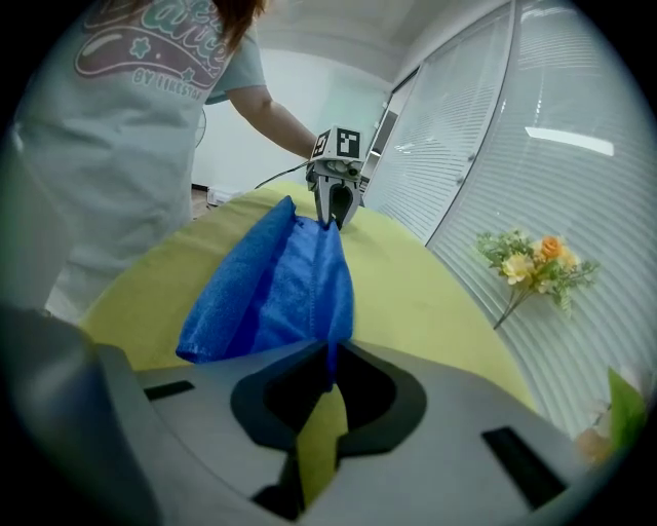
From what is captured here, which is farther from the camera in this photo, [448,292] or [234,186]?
[234,186]

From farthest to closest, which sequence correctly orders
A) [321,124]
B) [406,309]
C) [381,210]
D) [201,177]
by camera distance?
[201,177]
[321,124]
[381,210]
[406,309]

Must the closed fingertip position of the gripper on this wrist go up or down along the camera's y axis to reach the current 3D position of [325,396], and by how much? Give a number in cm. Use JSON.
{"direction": "down", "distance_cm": 4.3}

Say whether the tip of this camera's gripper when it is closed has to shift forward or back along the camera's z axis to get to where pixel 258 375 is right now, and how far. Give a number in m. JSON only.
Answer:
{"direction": "back", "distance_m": 0.052}

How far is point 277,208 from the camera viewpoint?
0.824 feet

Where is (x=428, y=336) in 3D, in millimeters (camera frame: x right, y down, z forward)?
(120, 91, 162)

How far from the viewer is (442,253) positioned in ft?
1.531

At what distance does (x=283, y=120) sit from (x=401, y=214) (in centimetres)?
71.3

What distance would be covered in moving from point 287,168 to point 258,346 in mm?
2550

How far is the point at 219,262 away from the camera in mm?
142

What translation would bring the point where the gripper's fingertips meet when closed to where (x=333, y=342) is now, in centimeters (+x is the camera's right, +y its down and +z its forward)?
(0.9, 0.9, 0.5)

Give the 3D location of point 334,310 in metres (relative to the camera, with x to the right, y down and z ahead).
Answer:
(0.003, 0.043, 0.135)

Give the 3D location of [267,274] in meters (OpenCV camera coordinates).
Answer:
(-0.065, 0.013, 0.150)

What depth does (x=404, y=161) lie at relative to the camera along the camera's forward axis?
855 millimetres

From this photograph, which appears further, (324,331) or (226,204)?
(226,204)

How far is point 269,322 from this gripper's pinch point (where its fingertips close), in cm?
4.7

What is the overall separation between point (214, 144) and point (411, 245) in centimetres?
309.6

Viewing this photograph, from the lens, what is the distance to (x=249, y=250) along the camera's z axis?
5.49 inches

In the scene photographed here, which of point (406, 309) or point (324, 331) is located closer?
point (324, 331)

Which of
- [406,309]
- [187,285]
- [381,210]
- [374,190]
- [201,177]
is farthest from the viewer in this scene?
[201,177]

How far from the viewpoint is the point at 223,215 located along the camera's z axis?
21.9cm

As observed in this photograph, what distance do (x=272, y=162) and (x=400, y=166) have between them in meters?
1.967

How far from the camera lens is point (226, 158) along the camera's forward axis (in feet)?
6.306

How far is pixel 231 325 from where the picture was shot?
104 millimetres

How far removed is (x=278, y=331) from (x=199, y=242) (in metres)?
0.143

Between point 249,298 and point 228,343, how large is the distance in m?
0.041

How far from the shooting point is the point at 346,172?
0.281 m
